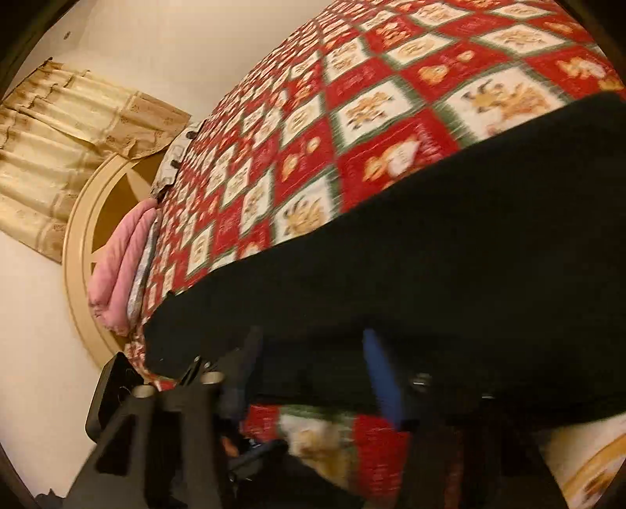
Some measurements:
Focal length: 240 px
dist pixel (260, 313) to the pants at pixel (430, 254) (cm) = 14.5
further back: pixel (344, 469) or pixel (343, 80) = pixel (343, 80)
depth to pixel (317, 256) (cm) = 16.4
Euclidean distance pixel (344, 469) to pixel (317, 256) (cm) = 14.3
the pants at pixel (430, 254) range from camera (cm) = 10.5
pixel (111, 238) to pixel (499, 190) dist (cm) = 116.4
